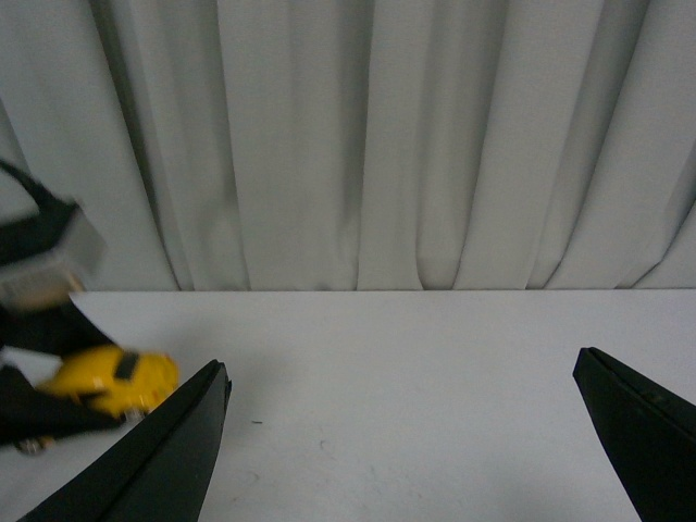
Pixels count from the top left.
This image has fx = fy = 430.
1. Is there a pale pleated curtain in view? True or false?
true
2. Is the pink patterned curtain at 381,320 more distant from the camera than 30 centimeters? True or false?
can't see any pink patterned curtain
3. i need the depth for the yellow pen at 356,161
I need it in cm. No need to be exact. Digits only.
not in frame
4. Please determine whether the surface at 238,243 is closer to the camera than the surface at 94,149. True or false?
false
